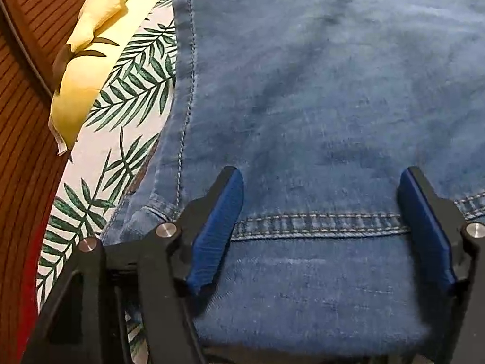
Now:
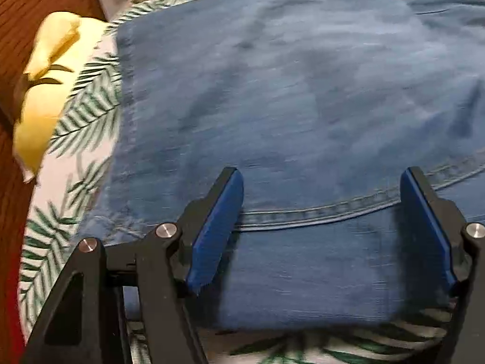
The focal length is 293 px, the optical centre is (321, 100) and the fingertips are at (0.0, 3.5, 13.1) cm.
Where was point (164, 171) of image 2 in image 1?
[228, 157]
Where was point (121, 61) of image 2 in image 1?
[179, 30]
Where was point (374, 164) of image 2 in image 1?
[475, 163]
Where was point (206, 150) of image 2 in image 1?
[282, 136]
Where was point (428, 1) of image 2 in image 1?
out of view
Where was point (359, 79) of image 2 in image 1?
[454, 67]
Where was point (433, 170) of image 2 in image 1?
out of view
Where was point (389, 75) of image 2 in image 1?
[483, 66]
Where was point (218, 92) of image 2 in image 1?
[297, 69]
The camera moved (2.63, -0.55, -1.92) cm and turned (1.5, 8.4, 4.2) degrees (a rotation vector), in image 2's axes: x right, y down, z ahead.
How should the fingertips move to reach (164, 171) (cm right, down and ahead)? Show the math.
In image 1: (228, 157)
Lens distortion: too large to triangulate
Depth by eye: about 13.8 cm
Right of the camera: about -8.4 cm
Down from the camera: about 3.8 cm
Offset = (right, down, depth) - fingertips = (-8.4, 3.8, 13.8) - (0.0, 3.5, 13.1) = (-8.4, 0.3, 0.7) cm
Between the fingers? no
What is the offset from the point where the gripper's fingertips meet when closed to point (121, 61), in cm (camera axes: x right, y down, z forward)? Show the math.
In image 1: (179, 30)
Lens distortion: too large to triangulate
Depth by eye: about 18.5 cm
Right of the camera: about -15.4 cm
Down from the camera: about -3.0 cm
Offset = (right, down, depth) - fingertips = (-15.4, -3.0, 18.5) - (0.0, 3.5, 13.1) = (-15.4, -6.5, 5.4) cm
Between the fingers? no
